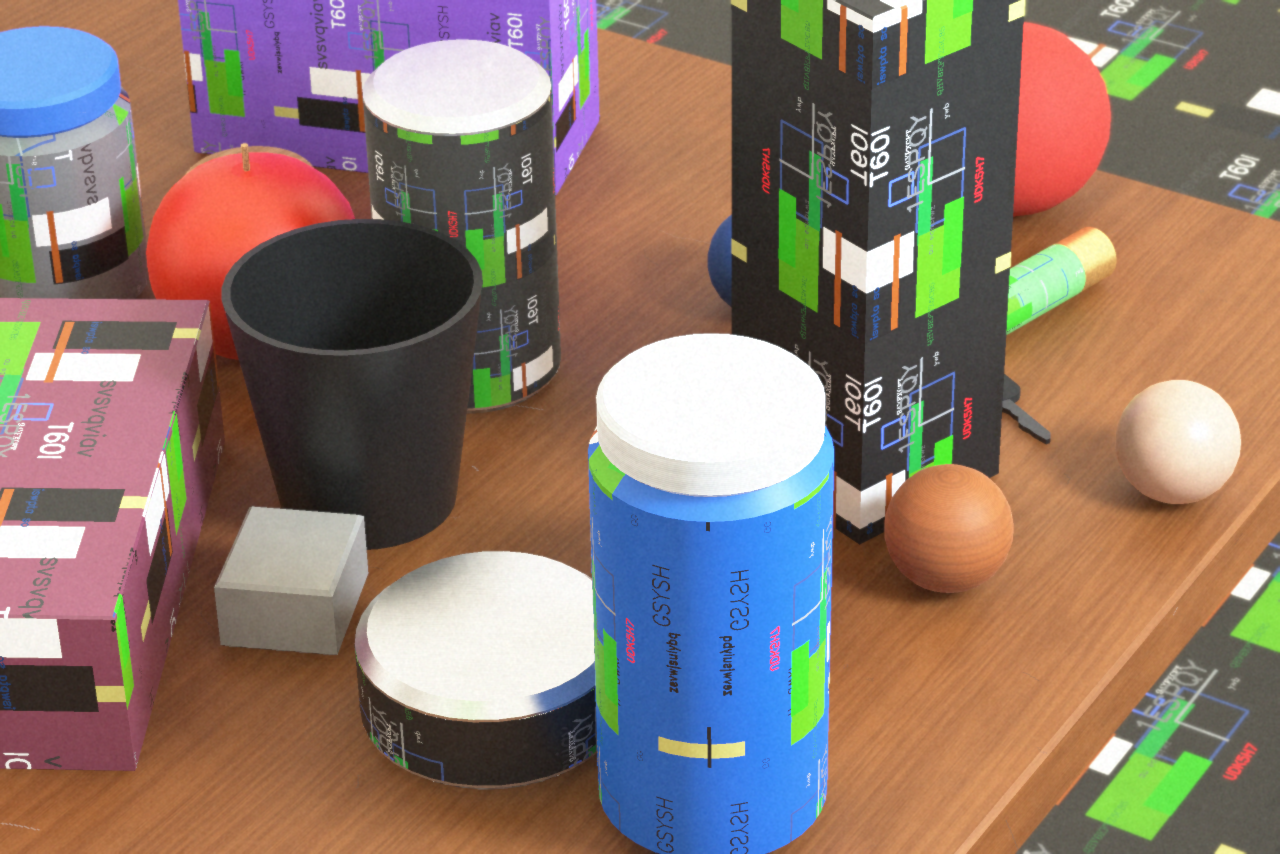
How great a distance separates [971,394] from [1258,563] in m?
1.501

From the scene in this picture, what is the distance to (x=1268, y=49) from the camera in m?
3.273

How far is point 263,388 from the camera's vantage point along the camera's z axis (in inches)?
41.97

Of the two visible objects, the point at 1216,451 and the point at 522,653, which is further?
the point at 1216,451

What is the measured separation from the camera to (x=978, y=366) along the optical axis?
1096 mm

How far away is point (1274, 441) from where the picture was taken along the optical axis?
1145 millimetres

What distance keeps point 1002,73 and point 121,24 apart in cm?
53.1

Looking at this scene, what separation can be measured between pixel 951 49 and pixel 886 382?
11.8cm

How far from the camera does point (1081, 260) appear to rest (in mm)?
1216

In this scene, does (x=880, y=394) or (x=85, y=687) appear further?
(x=880, y=394)

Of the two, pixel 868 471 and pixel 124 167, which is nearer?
pixel 868 471

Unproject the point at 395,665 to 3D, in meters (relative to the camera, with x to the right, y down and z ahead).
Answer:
(-0.075, 0.073, 0.990)

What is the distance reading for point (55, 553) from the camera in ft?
3.275

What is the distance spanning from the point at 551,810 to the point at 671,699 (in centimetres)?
8.2

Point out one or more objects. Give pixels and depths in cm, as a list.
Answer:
- can (477, 192): 111.3 cm
- ball (948, 528): 104.7 cm

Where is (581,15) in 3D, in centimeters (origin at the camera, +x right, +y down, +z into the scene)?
(-2.4, -16.6, 129.9)

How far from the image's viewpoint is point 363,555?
107.7cm

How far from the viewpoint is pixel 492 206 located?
44.02 inches
